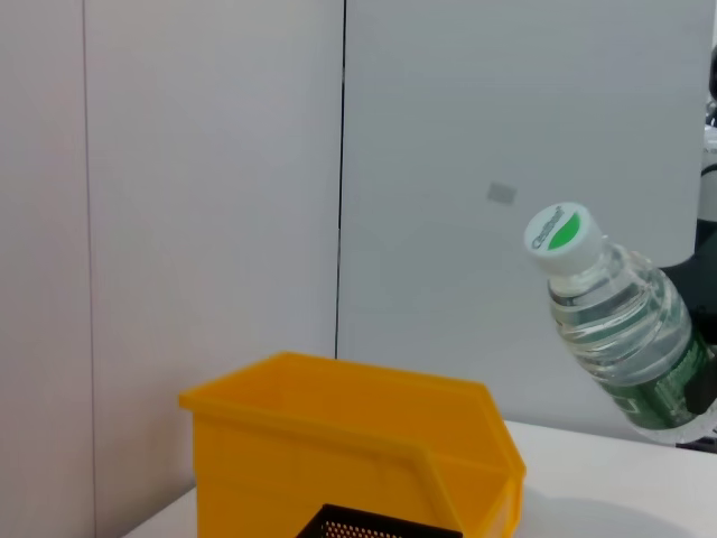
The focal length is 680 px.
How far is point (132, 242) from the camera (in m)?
0.528
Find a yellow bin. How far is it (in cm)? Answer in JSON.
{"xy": [299, 432], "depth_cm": 43.8}
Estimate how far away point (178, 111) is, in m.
0.563
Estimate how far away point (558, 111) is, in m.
0.753
